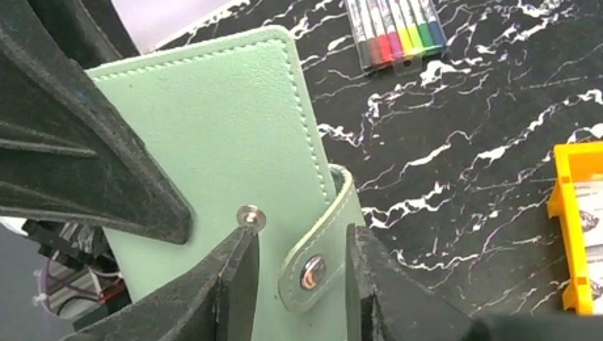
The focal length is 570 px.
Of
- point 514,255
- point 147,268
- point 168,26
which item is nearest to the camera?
point 147,268

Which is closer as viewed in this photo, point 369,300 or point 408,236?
point 369,300

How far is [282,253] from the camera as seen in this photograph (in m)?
0.171

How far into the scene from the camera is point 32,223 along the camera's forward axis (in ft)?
1.640

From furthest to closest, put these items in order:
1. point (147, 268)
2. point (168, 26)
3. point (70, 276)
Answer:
point (168, 26) → point (70, 276) → point (147, 268)

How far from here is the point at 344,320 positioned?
17.7 centimetres

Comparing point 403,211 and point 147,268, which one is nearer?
point 147,268

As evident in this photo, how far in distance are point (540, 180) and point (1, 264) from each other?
617mm

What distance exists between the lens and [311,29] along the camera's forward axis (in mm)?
727

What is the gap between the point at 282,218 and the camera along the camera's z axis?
16.6 cm

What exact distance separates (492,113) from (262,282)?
496mm

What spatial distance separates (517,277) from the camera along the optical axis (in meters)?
0.526

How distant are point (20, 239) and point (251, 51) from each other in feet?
2.124

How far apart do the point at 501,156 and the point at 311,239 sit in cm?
47.3

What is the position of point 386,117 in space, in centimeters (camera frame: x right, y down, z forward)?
(9.6, -6.0, 64.1)

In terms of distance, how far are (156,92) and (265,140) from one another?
0.033 meters

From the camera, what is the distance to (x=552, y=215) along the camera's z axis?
0.535 meters

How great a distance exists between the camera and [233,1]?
30.92 inches

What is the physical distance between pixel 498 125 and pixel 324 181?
491mm

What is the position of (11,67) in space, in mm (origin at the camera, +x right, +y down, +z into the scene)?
(-79, -28, 159)

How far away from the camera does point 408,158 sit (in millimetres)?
611

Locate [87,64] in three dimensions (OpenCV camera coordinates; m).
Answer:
(-0.065, -0.032, 0.176)

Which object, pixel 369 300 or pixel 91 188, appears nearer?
pixel 369 300
